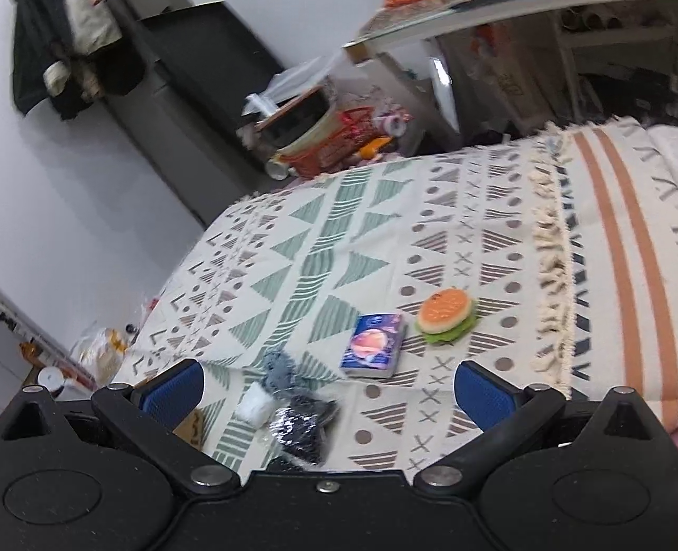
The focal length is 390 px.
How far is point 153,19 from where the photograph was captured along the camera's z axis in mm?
743

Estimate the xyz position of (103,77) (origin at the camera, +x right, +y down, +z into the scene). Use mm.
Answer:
(-869, -733, 1131)

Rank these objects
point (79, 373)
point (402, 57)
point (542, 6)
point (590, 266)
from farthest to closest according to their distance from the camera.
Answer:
point (79, 373), point (402, 57), point (542, 6), point (590, 266)

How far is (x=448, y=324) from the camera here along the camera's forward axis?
0.356 metres

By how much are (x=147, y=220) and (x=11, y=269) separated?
0.681 meters

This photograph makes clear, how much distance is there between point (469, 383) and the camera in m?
0.115

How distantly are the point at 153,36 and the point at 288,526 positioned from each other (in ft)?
3.299

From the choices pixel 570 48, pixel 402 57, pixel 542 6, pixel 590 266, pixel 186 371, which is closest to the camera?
pixel 186 371

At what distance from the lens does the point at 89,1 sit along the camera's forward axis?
859mm

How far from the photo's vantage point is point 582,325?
0.296 metres

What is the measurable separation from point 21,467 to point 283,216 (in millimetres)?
680

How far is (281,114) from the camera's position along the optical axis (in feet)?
2.241

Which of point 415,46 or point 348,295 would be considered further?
point 415,46

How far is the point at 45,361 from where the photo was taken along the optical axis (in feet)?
4.920

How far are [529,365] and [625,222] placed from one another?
0.186m

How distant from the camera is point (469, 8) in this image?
0.420 metres

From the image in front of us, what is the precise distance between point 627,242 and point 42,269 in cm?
169.4

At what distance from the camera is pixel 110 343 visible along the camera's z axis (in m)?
1.278

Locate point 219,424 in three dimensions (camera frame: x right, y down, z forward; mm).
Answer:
(-148, 186, 448)

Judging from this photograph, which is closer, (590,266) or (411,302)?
(590,266)

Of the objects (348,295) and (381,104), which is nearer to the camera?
(348,295)

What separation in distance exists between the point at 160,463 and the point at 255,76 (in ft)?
3.505

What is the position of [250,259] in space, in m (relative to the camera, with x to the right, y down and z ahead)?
(-0.153, -0.028, 0.670)
